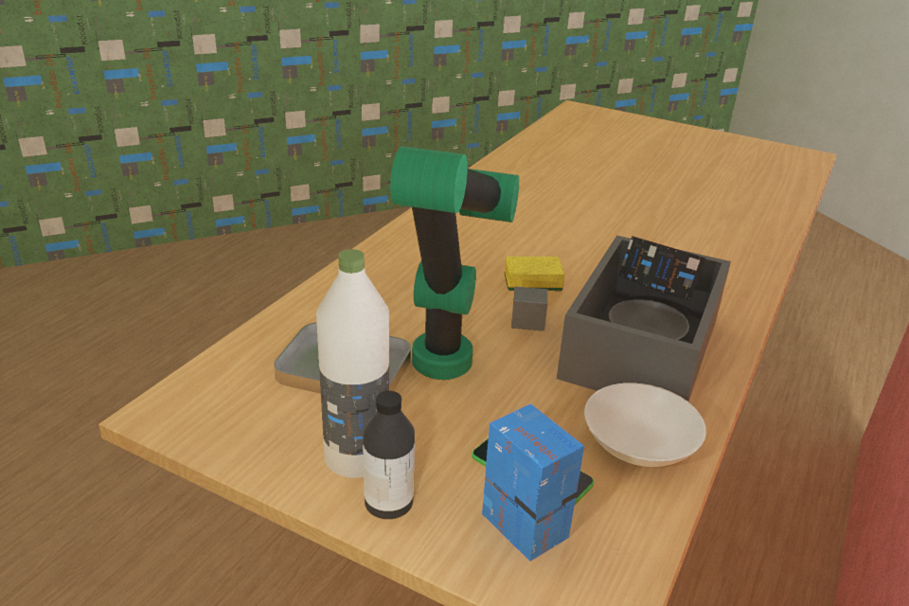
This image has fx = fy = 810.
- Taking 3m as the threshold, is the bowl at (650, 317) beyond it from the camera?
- No
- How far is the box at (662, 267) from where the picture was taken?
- ~1.29m
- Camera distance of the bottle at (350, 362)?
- ~0.97m
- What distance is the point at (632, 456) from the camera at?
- ~1.06m
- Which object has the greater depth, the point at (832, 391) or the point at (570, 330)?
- The point at (832, 391)
